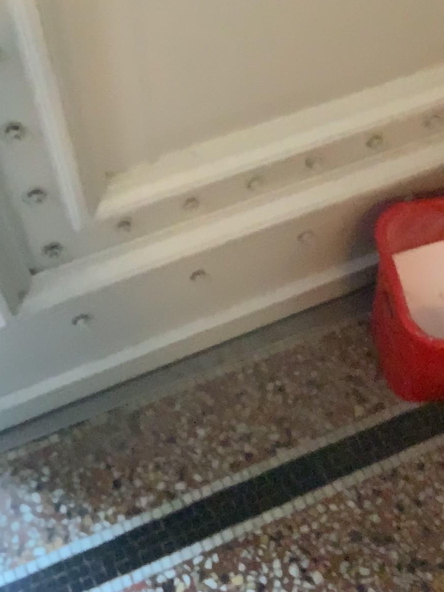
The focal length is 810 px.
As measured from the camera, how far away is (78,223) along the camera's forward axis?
3.10ft

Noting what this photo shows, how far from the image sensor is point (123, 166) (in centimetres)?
93

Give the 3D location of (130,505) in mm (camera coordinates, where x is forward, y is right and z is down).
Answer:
(1214, -132, 304)

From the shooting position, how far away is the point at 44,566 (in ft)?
3.86

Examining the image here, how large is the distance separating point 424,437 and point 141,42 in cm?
78

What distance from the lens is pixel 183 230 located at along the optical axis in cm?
105

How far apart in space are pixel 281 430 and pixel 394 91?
1.81 feet

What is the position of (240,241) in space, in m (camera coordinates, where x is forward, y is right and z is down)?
(1.14, 0.03, -0.08)

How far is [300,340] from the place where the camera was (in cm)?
134

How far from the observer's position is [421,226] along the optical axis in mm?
1198

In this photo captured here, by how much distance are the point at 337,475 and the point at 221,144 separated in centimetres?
56

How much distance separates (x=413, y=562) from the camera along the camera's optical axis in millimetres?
1173

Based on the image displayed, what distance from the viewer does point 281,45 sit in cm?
86

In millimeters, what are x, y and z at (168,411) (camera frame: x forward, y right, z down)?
(1289, -83, 179)

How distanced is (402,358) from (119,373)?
0.43 metres

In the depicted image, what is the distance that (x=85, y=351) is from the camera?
1208 millimetres
